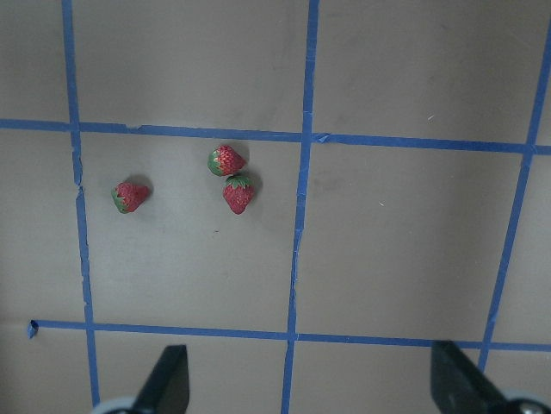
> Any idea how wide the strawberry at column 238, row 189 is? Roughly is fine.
roughly 0.03 m
